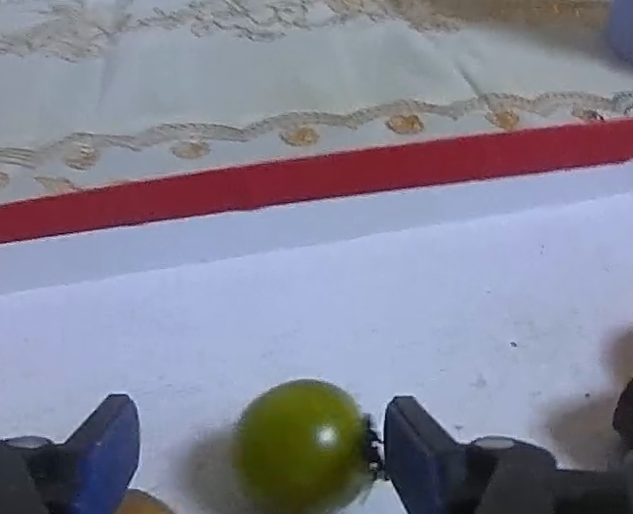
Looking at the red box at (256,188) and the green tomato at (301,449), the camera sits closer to the green tomato.
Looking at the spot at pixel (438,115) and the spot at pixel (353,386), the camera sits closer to the spot at pixel (353,386).
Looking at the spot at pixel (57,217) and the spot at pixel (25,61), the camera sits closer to the spot at pixel (57,217).
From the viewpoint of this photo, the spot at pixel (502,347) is twenty-two centimetres away.
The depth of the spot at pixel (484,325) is twenty-three centimetres.
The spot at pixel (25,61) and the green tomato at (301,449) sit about thirty-seven centimetres from each other.
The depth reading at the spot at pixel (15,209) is twenty-three centimetres.
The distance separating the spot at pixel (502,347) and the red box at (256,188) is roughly ten centimetres.
